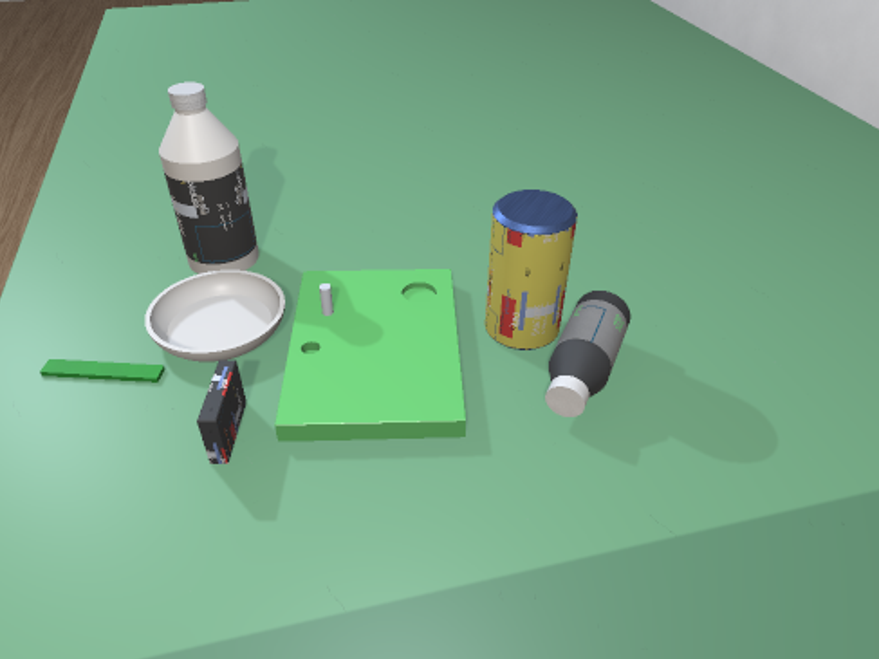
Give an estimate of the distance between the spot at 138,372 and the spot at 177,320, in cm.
7.2 cm
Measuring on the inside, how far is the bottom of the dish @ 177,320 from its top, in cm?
1.9 cm
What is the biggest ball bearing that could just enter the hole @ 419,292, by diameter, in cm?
3.1 cm
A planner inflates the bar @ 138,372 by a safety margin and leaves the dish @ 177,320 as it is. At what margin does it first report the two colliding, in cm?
1.1 cm
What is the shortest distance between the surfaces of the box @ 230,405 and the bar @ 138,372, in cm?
6.7 cm
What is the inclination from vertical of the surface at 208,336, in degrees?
90 deg
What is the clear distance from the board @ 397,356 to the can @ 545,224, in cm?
2.6 cm
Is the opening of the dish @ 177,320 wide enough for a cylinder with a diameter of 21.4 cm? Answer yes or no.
No
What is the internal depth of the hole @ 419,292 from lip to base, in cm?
0.6 cm
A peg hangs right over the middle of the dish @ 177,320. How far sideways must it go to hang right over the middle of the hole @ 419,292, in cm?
17.9 cm
